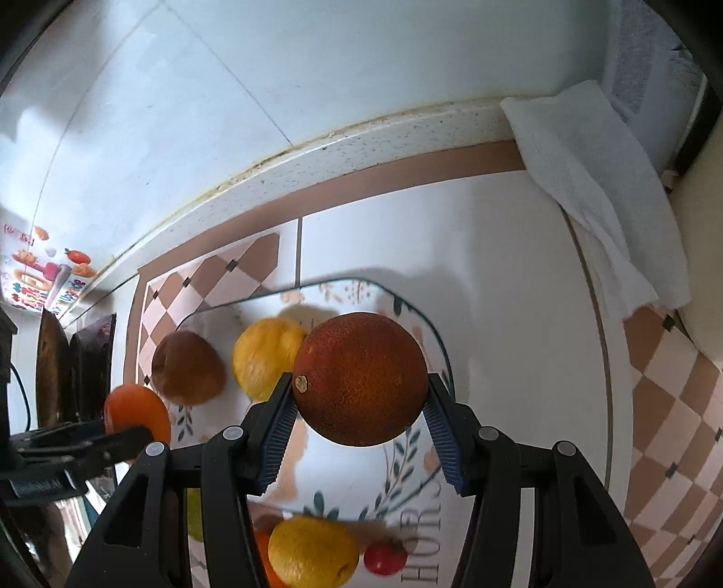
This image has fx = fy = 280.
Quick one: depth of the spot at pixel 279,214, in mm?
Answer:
262 mm from the camera.
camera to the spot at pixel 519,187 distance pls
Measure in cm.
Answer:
Around 18.4 cm.
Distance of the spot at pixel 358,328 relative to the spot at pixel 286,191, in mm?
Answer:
The distance is about 215 mm.
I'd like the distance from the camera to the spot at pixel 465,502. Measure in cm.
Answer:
The spot at pixel 465,502 sits about 14.0 cm away.
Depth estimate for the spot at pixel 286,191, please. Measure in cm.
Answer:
Somewhere near 26.0 cm.
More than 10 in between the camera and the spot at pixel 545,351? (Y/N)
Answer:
N
